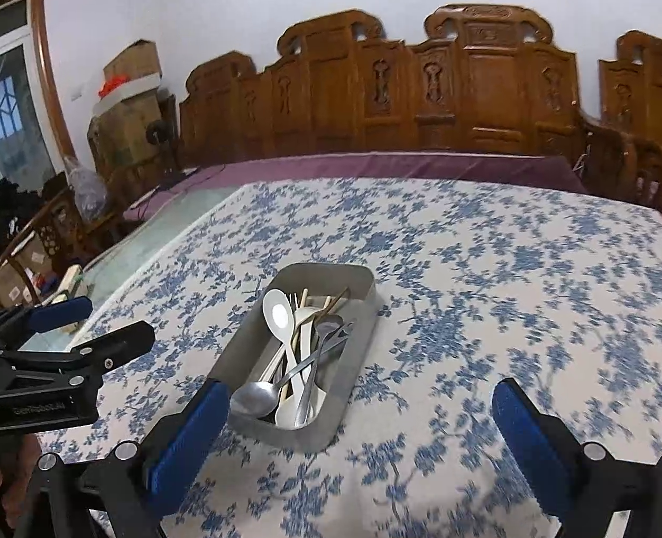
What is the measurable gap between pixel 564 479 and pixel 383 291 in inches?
14.16

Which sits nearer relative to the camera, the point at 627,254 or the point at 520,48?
the point at 627,254

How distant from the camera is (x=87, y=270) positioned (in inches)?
28.46

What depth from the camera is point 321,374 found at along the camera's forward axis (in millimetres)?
320

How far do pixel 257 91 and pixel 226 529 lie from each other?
5.686ft

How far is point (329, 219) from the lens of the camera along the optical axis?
608mm

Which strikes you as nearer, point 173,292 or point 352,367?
point 352,367

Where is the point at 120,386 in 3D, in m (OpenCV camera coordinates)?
(-0.295, 0.153, 0.361)

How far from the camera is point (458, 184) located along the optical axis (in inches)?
25.24

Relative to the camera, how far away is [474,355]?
0.30 metres

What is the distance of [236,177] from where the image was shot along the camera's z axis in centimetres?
142.1

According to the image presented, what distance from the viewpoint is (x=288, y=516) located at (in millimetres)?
207

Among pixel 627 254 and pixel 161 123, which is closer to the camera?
pixel 627 254

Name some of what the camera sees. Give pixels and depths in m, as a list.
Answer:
- floral tablecloth (521, 279): 0.373 m

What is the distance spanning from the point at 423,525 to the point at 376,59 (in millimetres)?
1479

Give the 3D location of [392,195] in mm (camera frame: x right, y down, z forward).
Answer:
(122, -150, 642)

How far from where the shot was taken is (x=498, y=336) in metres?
0.31

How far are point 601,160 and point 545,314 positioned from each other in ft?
2.35
